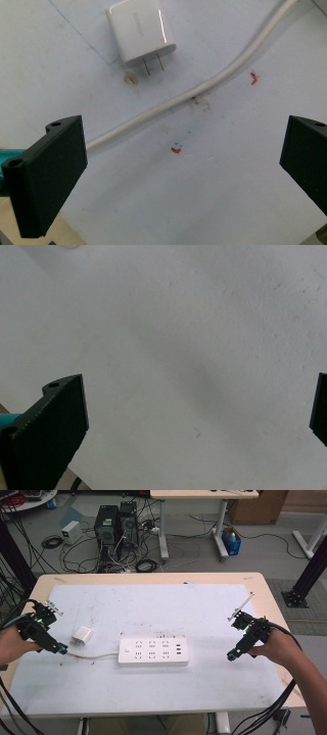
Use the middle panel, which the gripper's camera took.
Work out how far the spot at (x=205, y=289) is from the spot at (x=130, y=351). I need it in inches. 3
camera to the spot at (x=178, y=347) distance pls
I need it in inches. 8
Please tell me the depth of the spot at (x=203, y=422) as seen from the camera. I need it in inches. 8
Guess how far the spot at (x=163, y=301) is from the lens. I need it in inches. 8
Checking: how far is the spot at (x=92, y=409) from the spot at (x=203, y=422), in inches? 4
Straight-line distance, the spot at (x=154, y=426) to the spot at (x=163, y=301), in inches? 4
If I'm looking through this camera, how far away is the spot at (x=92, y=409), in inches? 8
